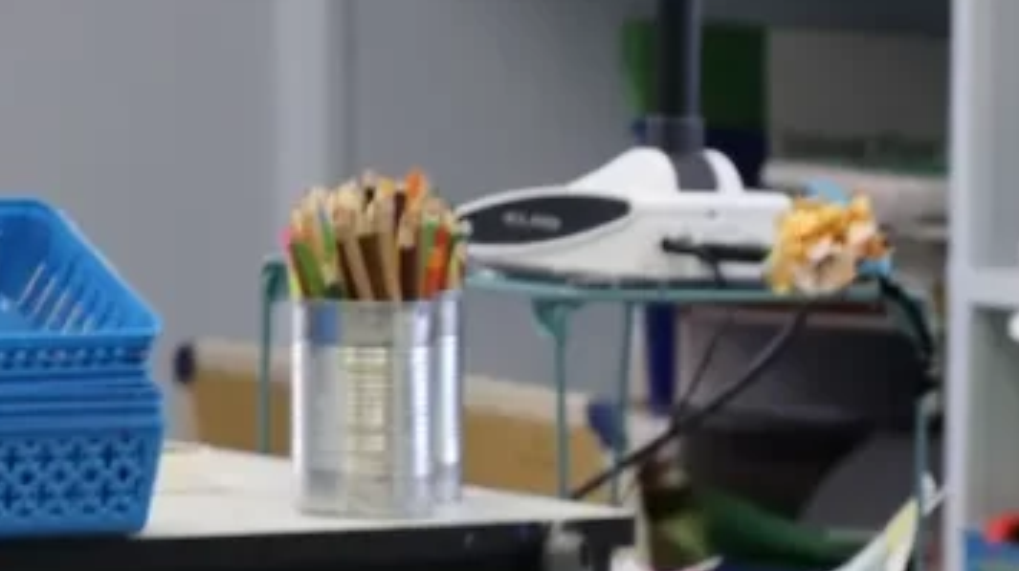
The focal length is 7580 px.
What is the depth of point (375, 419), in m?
3.08
